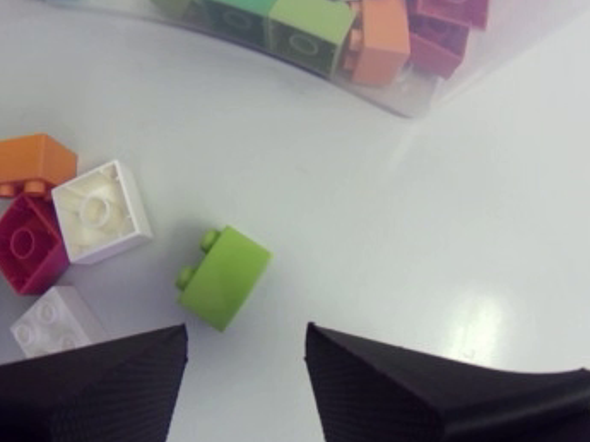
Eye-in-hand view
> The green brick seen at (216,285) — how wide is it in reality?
Roughly 0.7 in.
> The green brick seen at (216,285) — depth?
Roughly 5.0 in.
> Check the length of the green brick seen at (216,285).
Roughly 1.2 in.
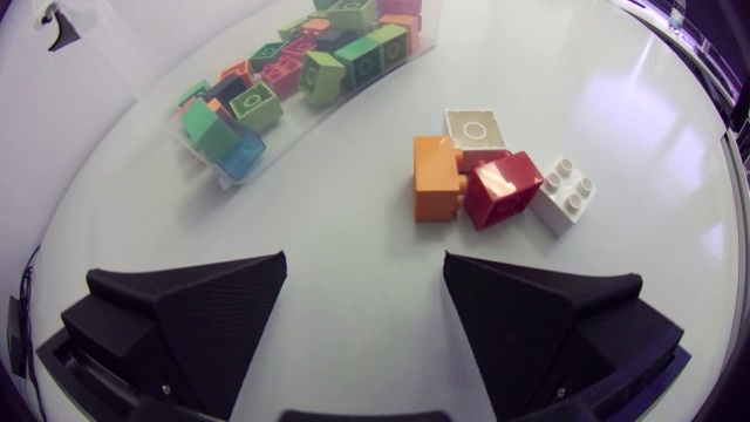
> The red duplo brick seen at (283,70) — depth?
Roughly 5.3 in.
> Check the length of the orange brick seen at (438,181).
Roughly 1.6 in.
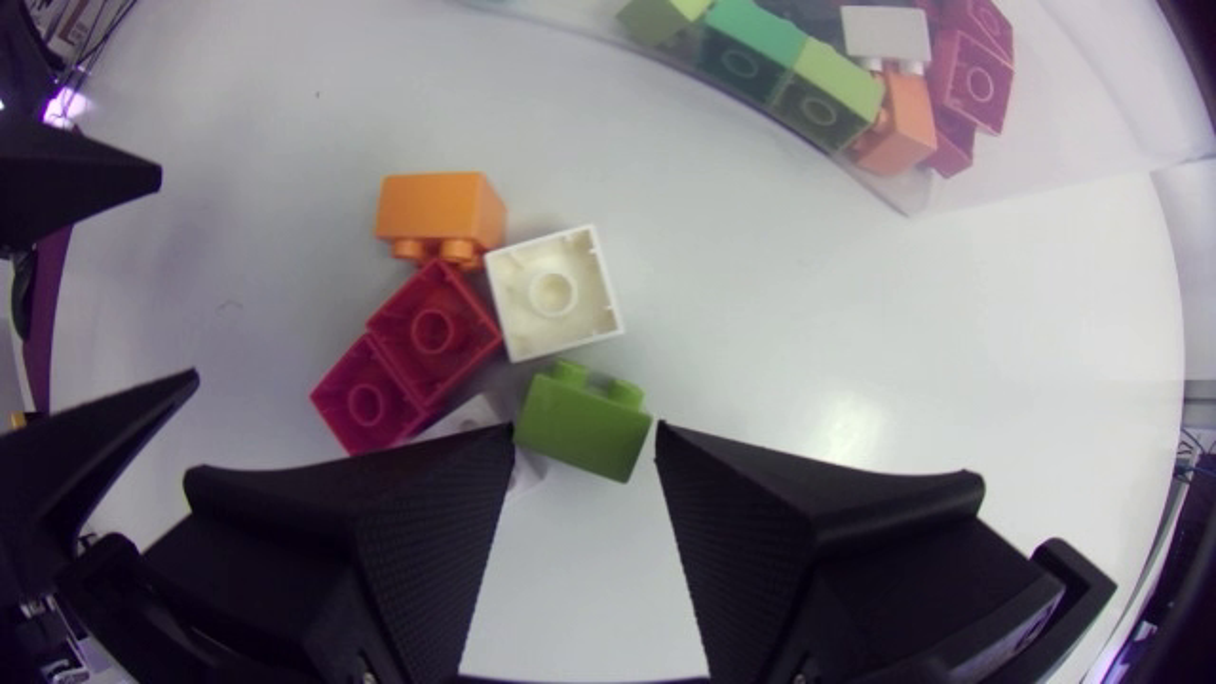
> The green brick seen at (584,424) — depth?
Roughly 4.7 in.
